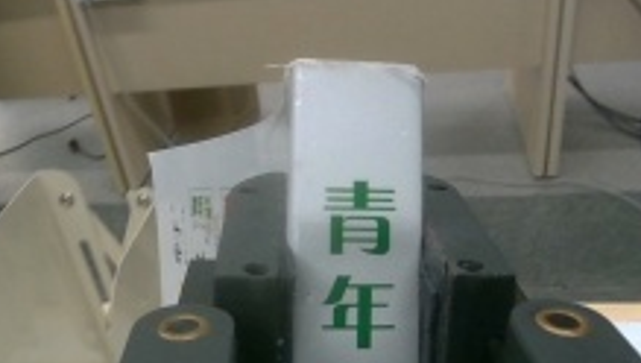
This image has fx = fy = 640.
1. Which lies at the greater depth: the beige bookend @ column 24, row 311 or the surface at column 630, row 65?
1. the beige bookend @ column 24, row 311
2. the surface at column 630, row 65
2
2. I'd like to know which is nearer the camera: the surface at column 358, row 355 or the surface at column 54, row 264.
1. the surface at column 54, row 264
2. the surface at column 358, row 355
2
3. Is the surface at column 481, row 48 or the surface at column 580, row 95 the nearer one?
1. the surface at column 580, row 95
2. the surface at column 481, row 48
2
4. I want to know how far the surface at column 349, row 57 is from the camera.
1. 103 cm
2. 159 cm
2
